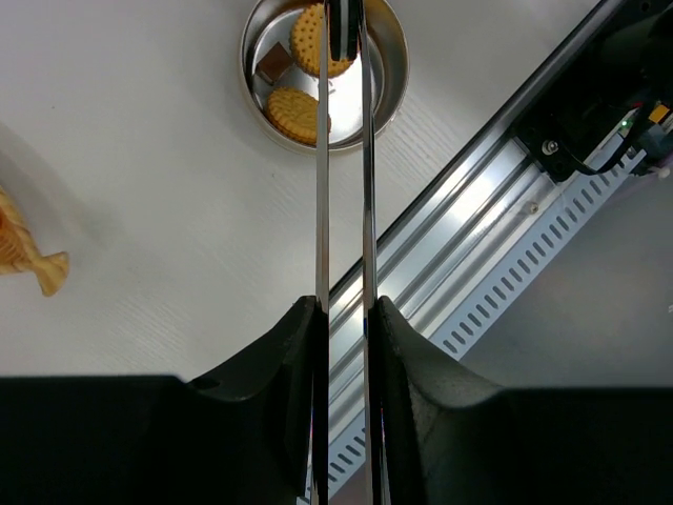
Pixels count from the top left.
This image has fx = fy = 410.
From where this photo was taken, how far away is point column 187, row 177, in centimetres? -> Maybe 31.1 cm.
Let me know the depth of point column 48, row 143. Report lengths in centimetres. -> 28.9 cm or so.
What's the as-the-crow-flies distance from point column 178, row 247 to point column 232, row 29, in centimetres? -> Around 16.7 cm, point to point.
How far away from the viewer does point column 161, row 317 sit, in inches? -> It's 12.9 in away.
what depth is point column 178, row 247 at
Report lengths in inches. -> Depth: 12.6 in.
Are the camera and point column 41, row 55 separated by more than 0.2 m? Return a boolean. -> true
